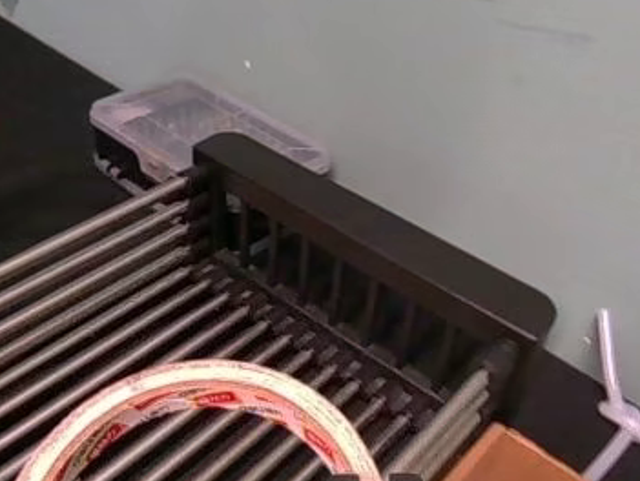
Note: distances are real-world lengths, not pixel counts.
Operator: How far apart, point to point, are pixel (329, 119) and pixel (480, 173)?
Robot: approximately 0.118 m
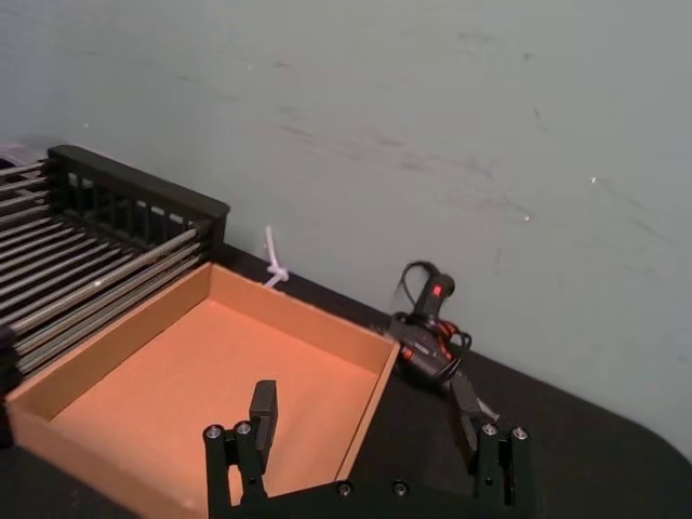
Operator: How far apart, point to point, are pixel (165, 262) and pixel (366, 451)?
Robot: approximately 0.222 m
